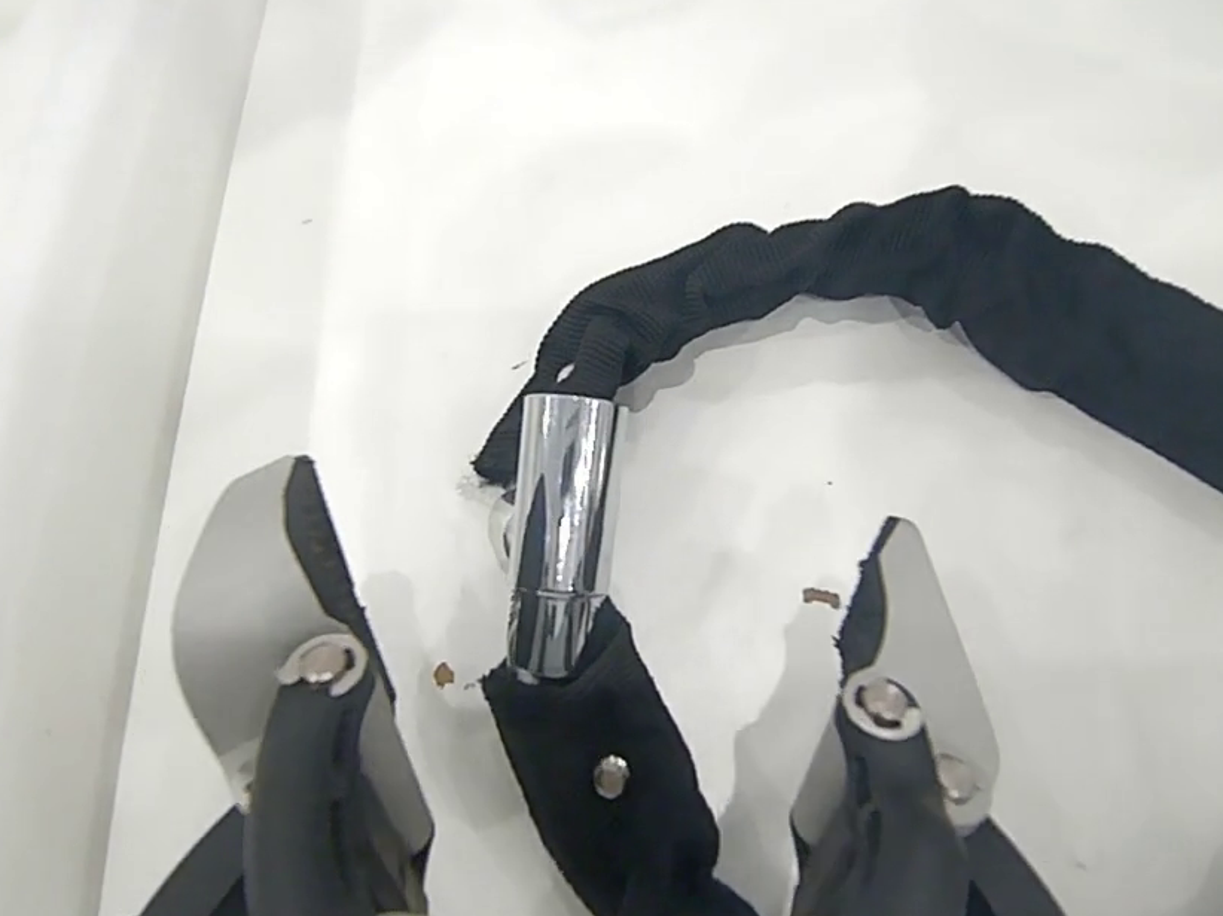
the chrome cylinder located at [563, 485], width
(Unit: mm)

17 millimetres

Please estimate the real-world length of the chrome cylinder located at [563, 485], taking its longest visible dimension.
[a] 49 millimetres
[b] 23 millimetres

[a]

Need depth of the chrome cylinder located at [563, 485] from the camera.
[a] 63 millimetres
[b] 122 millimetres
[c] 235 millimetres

[b]

